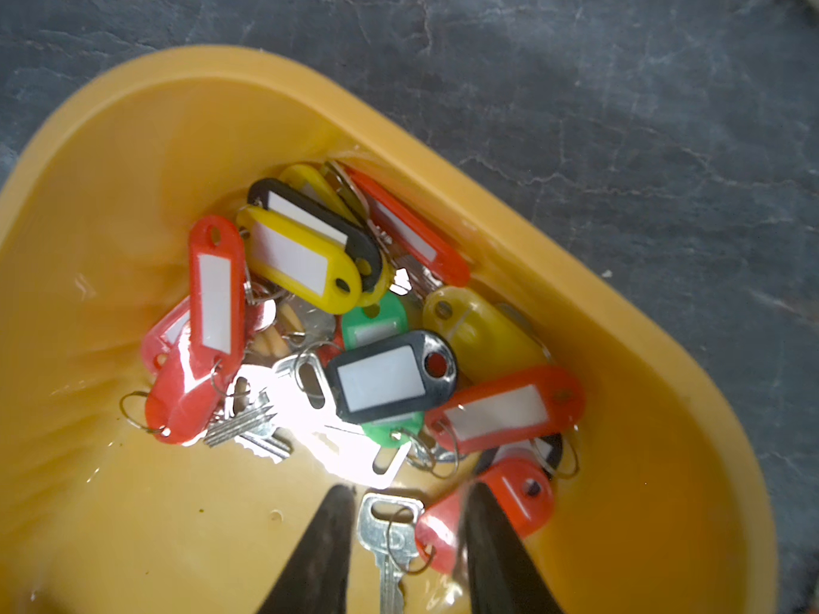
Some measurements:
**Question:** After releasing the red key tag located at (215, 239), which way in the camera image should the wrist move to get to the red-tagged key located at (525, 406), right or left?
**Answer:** Right.

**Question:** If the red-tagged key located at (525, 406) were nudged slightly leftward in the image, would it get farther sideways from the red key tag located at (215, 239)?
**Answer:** No.

